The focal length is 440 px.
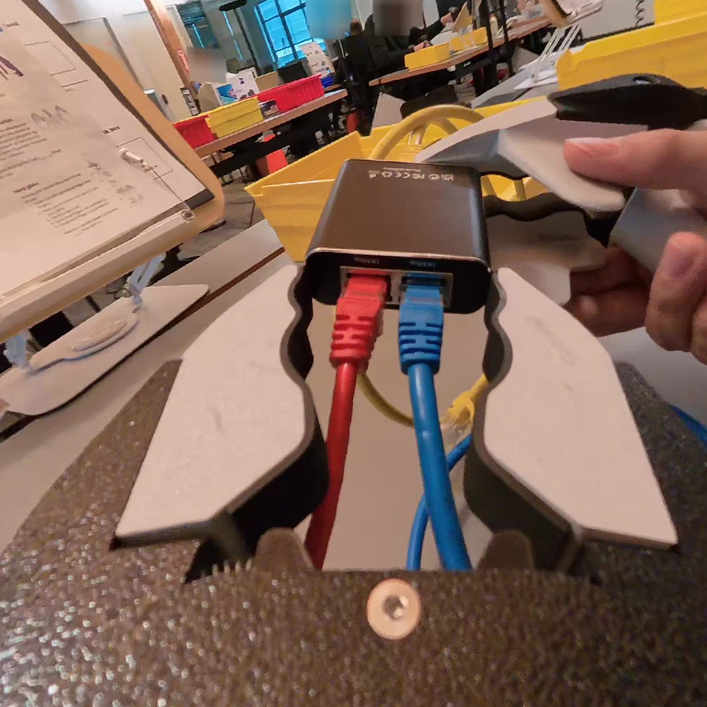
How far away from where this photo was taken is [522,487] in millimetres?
66

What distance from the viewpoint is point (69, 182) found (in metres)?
0.426

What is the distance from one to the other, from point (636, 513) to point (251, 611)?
0.172 feet

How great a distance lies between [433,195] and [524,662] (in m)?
0.123

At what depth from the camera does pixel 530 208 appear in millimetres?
178

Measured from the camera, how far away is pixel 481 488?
2.92 inches

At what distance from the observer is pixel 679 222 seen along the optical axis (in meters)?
0.146

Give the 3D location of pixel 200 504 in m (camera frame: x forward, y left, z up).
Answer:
(0.069, 0.022, -0.021)

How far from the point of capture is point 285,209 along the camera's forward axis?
482 mm

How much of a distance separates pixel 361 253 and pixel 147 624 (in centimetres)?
9.1

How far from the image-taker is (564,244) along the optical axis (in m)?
0.178

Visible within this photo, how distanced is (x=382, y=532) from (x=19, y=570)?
179mm

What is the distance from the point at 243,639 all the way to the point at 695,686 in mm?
46

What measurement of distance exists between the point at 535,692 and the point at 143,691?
3.9 centimetres

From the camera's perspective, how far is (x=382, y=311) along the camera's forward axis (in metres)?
0.122

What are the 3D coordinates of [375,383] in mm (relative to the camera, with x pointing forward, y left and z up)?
(314, -18, -18)

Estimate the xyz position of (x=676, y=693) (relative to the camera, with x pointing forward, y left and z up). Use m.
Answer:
(0.044, -0.032, -0.033)

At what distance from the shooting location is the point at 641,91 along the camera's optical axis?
14.3 centimetres
